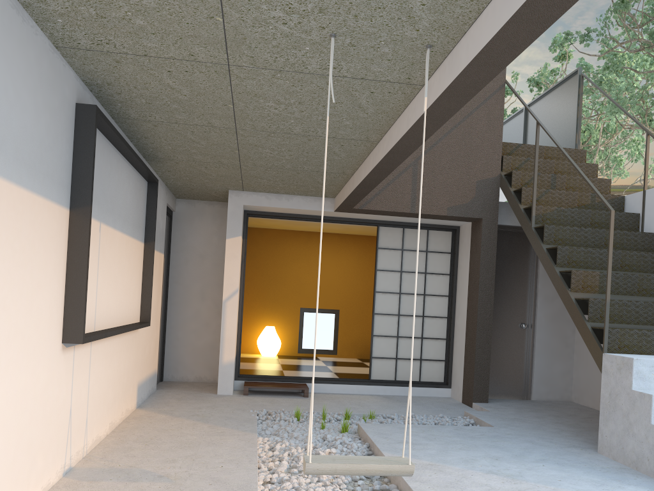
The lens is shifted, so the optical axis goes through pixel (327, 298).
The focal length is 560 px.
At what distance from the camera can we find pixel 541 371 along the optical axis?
6475 millimetres

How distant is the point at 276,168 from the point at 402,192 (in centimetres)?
161

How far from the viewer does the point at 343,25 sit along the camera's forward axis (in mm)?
2304

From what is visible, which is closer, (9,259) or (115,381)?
(9,259)

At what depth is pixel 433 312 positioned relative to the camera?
6.80m

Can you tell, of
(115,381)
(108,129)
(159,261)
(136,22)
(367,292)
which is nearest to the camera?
(136,22)

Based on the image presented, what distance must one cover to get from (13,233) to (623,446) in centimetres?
387

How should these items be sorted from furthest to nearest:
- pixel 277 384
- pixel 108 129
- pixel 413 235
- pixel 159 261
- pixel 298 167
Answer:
pixel 413 235
pixel 277 384
pixel 159 261
pixel 298 167
pixel 108 129

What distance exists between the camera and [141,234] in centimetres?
478

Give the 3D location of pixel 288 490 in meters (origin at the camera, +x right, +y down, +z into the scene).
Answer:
(-0.22, 1.08, 3.20)

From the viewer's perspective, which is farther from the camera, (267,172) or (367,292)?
(367,292)

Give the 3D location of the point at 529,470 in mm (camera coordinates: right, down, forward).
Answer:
(1281, 1085, 3572)

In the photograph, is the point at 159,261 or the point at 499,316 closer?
the point at 159,261

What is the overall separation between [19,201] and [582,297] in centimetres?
408

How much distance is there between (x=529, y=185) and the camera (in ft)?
19.3

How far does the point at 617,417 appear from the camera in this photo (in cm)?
393

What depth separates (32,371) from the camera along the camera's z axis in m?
2.62

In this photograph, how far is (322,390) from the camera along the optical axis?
6523mm

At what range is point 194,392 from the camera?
604 centimetres

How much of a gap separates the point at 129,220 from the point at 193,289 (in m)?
2.52

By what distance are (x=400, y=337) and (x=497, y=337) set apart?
1.12 m

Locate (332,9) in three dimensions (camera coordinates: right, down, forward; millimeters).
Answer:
(21, -1120, 2187)

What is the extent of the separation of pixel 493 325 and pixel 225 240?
3.33 meters
